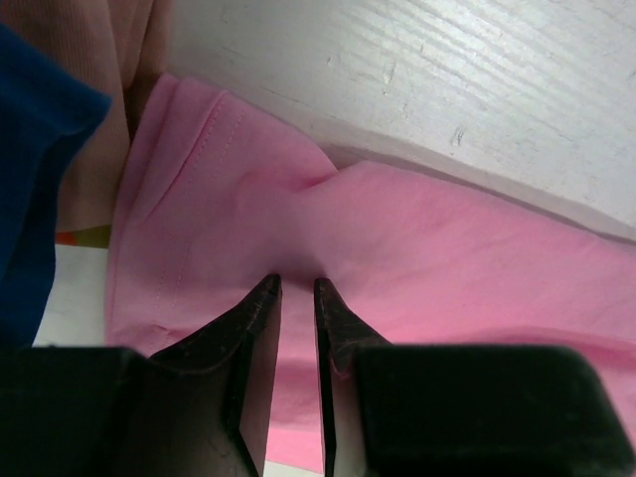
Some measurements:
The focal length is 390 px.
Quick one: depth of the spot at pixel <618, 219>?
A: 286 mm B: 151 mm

B

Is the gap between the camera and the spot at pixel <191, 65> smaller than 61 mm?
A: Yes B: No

B

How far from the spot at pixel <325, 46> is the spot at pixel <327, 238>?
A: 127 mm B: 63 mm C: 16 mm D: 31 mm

B

